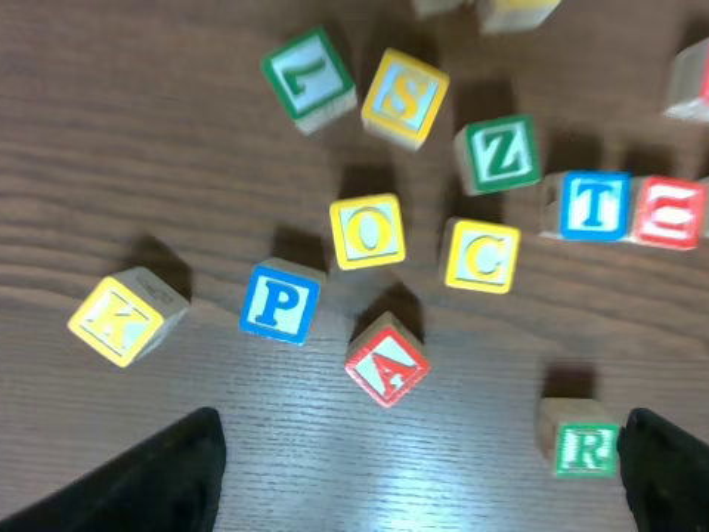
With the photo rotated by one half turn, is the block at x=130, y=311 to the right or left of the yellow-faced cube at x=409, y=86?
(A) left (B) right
(B) right
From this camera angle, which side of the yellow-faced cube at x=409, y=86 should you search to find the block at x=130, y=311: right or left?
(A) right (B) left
(B) left
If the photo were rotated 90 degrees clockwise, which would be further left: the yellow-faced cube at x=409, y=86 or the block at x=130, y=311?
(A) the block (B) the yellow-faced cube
(A) the block
